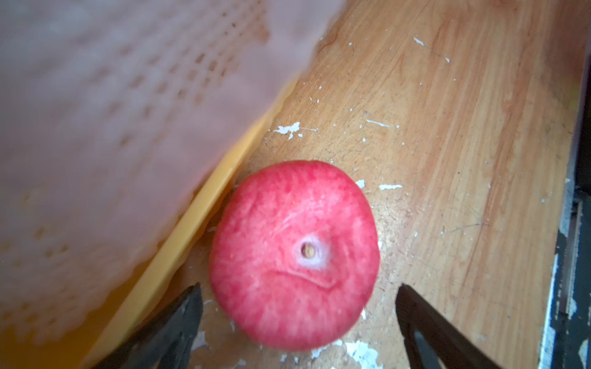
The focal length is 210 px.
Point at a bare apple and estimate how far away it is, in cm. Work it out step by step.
Pixel: (293, 255)
Edge pixels: (218, 227), (374, 282)
Size in the image = sqrt((374 - 218)^2 + (282 - 227)^2) = 165 px
Actual size ≈ 6.1 cm
Depth = focal length * actual size / size in the image = 210 * 6.1 / 165 = 7.8 cm
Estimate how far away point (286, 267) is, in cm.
7.3
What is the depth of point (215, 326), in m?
0.119
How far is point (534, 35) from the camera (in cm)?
24.0
